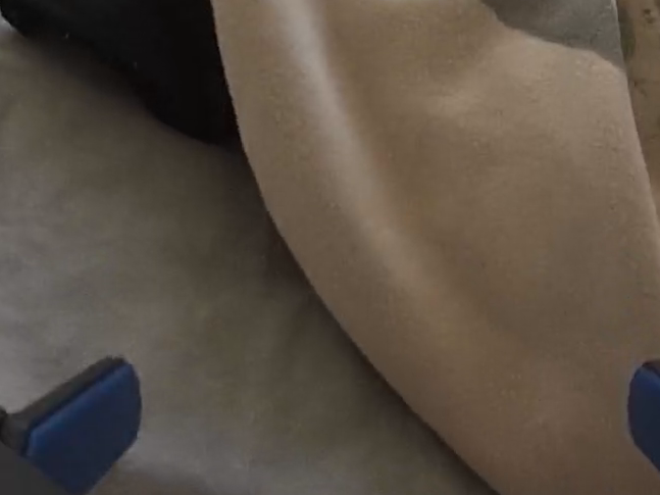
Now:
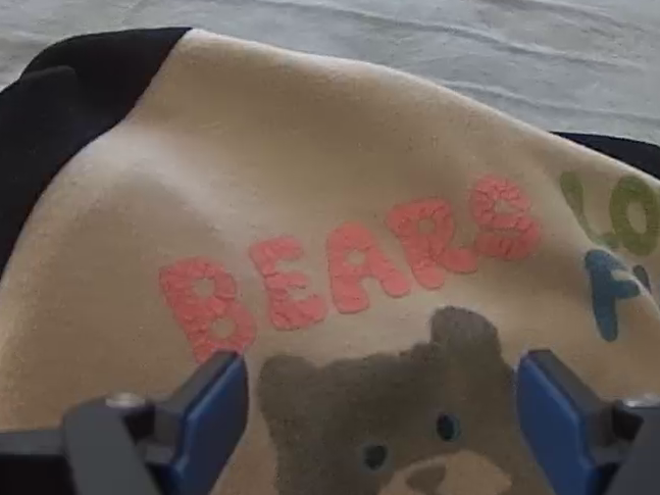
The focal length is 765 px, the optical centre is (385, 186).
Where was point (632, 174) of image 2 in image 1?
moved
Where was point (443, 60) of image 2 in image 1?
out of view
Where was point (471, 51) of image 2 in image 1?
out of view
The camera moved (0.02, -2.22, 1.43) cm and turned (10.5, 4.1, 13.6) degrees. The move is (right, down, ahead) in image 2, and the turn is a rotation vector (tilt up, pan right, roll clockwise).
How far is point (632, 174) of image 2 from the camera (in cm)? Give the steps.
Match in image 1: it moved, so can't triangulate
Depth by eye ~ 24.3 cm
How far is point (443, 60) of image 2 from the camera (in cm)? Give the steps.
Match in image 1: out of view, so can't triangulate
Depth by eye ~ 40.8 cm
